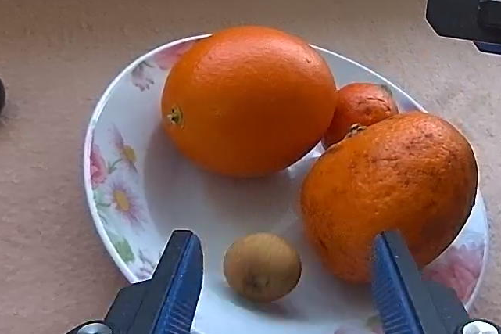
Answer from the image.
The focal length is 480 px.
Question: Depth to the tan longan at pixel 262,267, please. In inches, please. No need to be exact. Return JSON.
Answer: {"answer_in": 6}

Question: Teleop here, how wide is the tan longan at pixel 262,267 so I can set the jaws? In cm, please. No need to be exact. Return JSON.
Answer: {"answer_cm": 3}

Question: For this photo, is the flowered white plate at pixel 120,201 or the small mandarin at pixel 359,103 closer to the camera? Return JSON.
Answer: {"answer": "flowered white plate"}

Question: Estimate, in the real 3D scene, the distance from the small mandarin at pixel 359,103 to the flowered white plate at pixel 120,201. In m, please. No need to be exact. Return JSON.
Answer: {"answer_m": 0.11}

